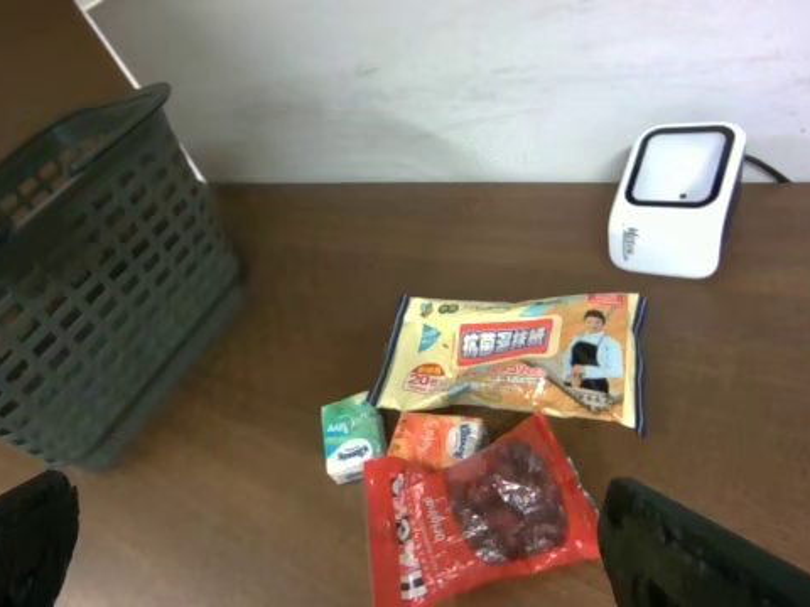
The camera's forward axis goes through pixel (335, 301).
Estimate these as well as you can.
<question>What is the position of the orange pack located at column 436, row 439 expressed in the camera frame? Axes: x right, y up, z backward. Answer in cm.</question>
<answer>(8.2, -11.2, -44.9)</answer>
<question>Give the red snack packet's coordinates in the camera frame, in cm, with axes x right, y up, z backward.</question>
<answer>(10.0, -15.0, -37.4)</answer>
